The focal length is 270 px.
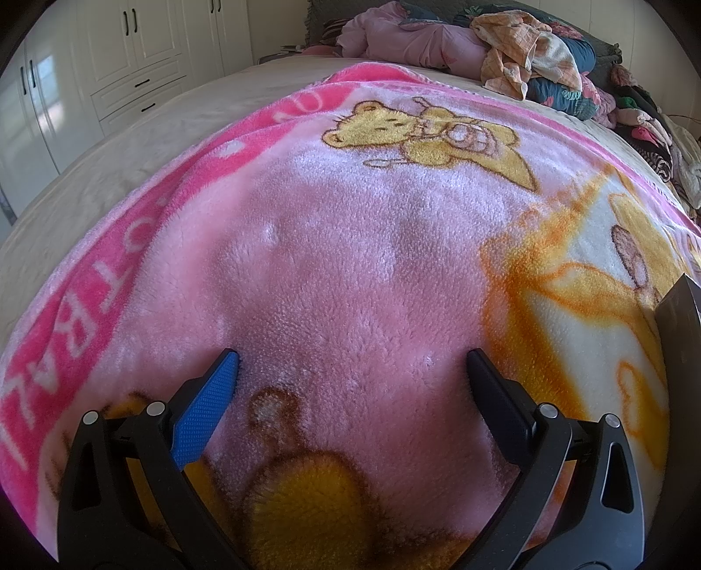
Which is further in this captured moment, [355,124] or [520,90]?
[520,90]

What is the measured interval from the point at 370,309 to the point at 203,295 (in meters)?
0.073

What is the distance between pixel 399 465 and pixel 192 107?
72.0 centimetres

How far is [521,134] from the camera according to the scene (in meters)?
0.246

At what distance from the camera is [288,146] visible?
20.0 centimetres

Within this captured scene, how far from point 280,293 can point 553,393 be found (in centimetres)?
12.0

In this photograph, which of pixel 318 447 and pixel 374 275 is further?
pixel 374 275

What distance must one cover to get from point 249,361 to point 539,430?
101 mm

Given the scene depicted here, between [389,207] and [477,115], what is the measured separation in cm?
25.7

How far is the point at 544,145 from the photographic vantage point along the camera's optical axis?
234 mm

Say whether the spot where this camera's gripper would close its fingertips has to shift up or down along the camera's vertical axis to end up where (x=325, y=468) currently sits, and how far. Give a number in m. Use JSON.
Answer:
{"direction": "down", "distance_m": 0.025}

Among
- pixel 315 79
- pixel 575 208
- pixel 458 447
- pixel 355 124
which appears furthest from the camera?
pixel 315 79

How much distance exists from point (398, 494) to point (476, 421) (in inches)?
1.44

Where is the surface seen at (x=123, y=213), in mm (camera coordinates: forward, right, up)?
(157, -183, 54)

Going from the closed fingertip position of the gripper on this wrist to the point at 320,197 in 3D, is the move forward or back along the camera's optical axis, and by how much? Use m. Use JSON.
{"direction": "forward", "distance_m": 0.020}

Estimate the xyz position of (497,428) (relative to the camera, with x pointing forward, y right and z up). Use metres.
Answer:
(0.067, 0.047, -0.047)

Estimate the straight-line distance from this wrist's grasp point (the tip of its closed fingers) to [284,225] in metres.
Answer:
0.071

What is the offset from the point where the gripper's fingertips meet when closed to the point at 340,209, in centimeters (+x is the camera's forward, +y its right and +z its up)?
(1.3, -0.5, 7.3)

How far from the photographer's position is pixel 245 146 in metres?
0.182

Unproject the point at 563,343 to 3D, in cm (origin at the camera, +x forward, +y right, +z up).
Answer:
(8.6, 9.2, -2.8)

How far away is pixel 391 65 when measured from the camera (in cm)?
38.8

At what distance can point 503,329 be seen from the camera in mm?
97

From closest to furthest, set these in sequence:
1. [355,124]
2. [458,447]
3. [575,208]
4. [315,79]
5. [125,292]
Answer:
[458,447], [125,292], [575,208], [355,124], [315,79]

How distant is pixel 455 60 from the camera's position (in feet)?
2.159

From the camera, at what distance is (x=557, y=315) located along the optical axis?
0.095 metres

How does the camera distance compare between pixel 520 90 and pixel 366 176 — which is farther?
pixel 520 90

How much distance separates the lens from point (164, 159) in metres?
0.261
